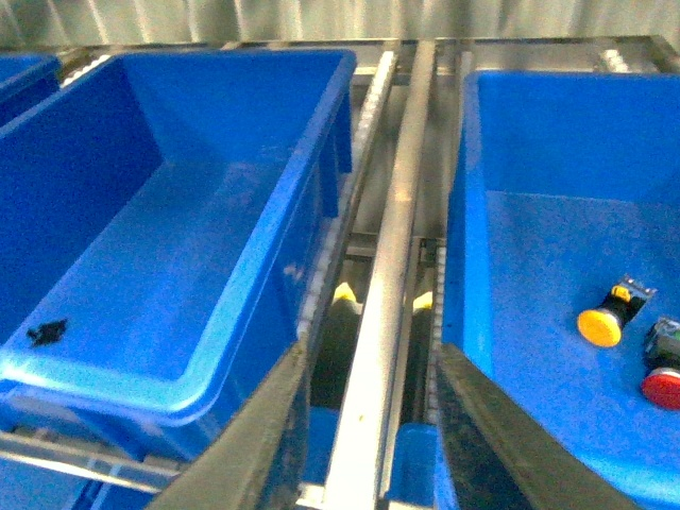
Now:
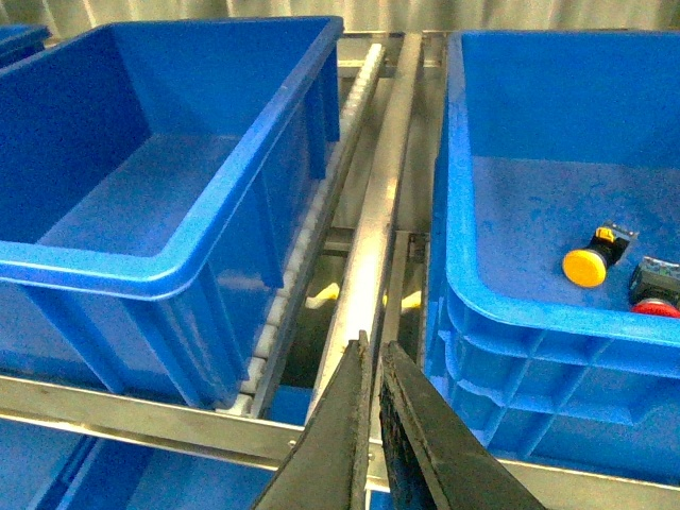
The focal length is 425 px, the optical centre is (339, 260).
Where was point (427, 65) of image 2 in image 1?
[441, 73]
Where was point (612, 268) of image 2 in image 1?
[628, 325]
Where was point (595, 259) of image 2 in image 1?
[610, 321]
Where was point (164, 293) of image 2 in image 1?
[188, 416]
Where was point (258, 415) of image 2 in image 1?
hidden
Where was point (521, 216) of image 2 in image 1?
[535, 261]
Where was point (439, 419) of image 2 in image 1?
on the gripper
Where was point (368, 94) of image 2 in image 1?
[380, 109]
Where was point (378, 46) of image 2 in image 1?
[390, 54]
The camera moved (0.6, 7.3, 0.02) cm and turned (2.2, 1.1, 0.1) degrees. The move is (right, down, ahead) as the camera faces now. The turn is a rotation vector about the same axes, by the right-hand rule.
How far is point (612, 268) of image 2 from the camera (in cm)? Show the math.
Match in image 1: (628, 325)
Lens distortion: small
Without the rotation = (628, 325) rotated by (-2.2, -1.1, -0.1) degrees = (618, 340)
Parallax in y = 340 - 268 = 72 px
Pixels from centre = 340 - 260 = 80 px
Depth = (focal length * move down - pixels from centre * move ahead) / parallax = (425 * 7.3 - 80 * 0.02) / 72 = (3102.5 - 1.6) / 72 = 3100.9 / 72 = 43.1 cm
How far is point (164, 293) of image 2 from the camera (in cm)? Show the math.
Match in image 1: (188, 416)
Lens distortion: small
Without the rotation = (188, 416) rotated by (-2.2, -1.1, -0.1) degrees = (177, 436)
Parallax in y = 436 - 293 = 143 px
Pixels from centre = 436 - 260 = 176 px
Depth = (focal length * move down - pixels from centre * move ahead) / parallax = (425 * 7.3 - 176 * 0.02) / 143 = (3102.5 - 3.52) / 143 = 3098.98 / 143 = 21.7 cm
